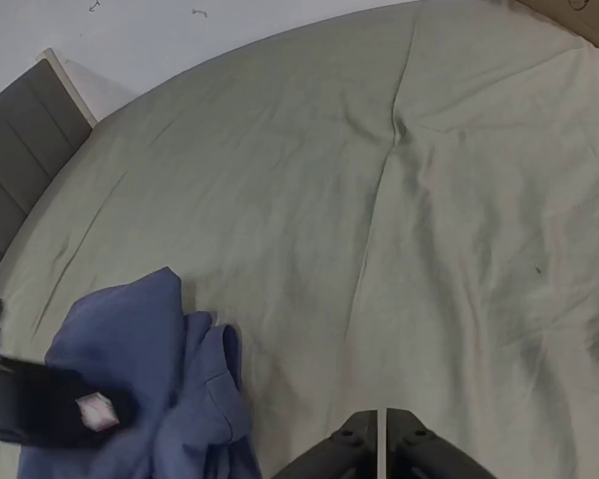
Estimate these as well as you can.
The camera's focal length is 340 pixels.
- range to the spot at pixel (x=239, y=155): 0.454 meters
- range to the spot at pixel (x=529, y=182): 0.251 meters
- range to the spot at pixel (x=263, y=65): 0.735 meters
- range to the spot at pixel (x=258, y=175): 0.400 meters
